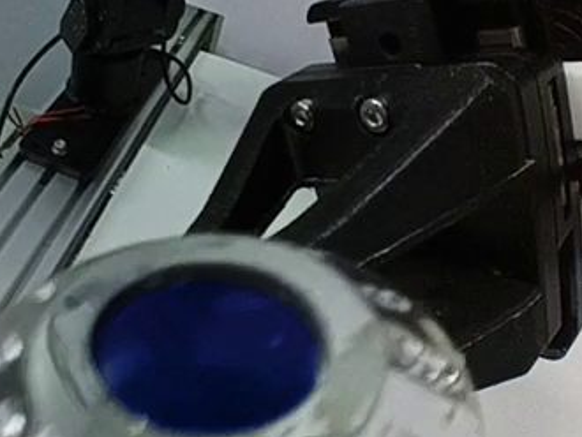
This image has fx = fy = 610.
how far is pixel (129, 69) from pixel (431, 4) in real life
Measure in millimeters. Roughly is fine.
407 millimeters
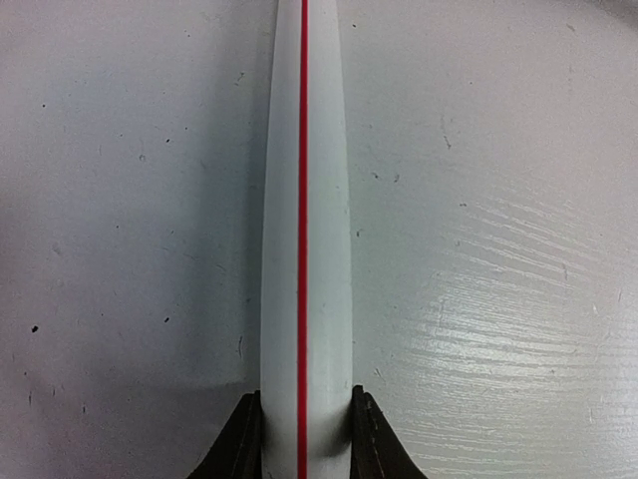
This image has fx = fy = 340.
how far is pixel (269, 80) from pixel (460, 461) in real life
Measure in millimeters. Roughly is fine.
159 millimeters
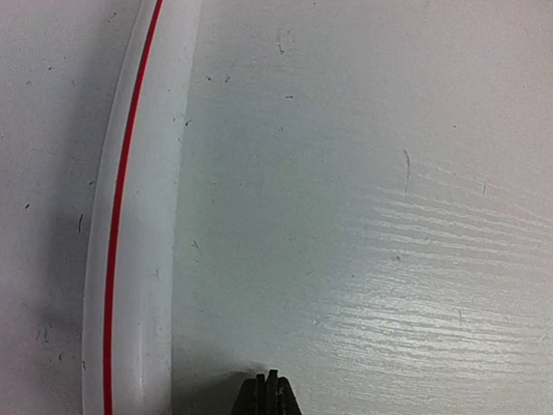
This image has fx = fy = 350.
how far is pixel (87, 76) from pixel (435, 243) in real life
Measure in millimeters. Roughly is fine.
154 millimeters
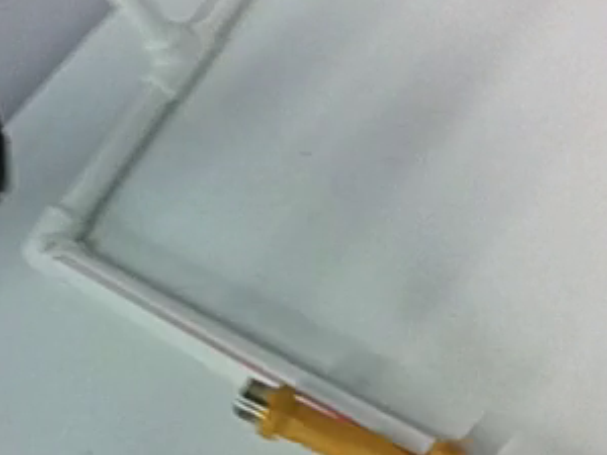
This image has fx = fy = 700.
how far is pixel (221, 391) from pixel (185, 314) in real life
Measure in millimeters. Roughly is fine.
63 millimeters
